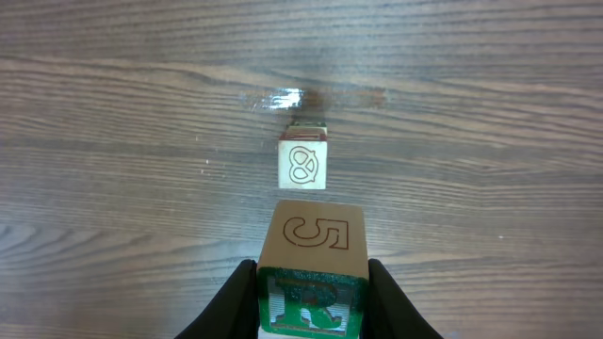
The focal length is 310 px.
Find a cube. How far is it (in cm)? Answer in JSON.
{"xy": [313, 265], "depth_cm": 8.2}
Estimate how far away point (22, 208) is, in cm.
29.9
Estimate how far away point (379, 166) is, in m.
0.279
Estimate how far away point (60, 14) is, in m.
0.250
